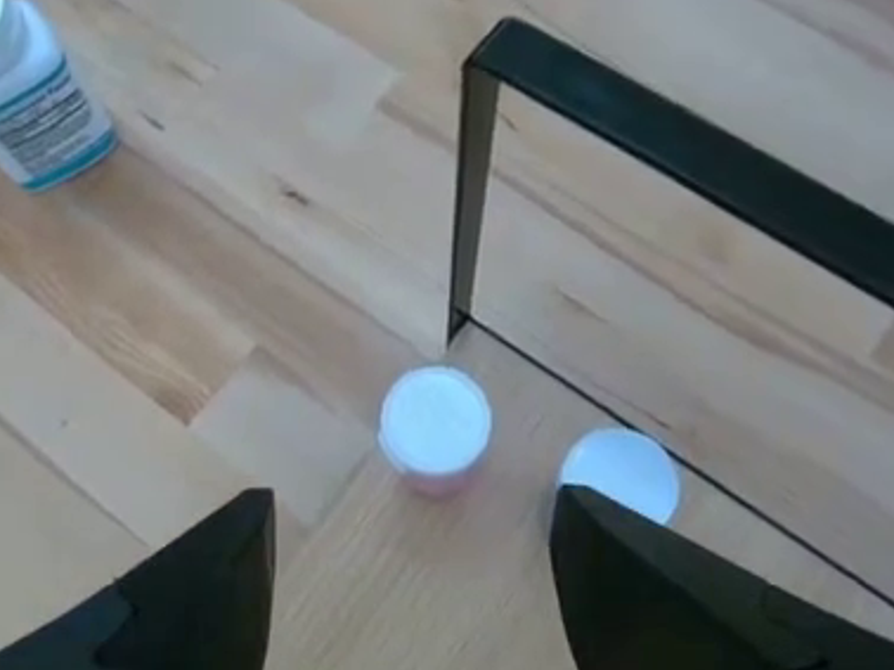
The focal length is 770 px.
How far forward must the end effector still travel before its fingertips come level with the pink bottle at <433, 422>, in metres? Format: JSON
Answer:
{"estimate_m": 0.071}
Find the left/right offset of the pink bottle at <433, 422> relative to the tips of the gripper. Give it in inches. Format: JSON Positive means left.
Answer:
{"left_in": -0.4}
